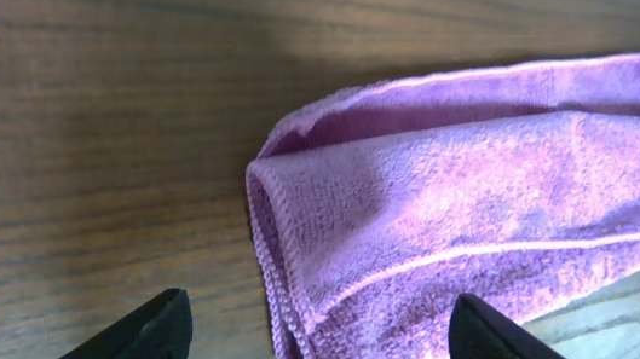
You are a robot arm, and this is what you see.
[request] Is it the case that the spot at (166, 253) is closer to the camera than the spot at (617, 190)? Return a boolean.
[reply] true
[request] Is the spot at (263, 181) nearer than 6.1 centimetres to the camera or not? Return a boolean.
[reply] false
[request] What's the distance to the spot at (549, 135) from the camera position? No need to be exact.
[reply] The range from the camera to the spot at (549, 135) is 19 centimetres.
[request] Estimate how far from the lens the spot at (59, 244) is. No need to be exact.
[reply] The spot at (59, 244) appears at a camera distance of 12 centimetres.
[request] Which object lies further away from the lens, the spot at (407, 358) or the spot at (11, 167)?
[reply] Of the spot at (407, 358) and the spot at (11, 167), the one farther from the camera is the spot at (407, 358).
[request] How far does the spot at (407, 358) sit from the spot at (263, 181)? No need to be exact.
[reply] The 3D distance between the spot at (263, 181) and the spot at (407, 358) comes to 8 centimetres.
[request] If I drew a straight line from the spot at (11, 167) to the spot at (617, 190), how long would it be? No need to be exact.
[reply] The direct distance between the spot at (11, 167) and the spot at (617, 190) works out to 27 centimetres.
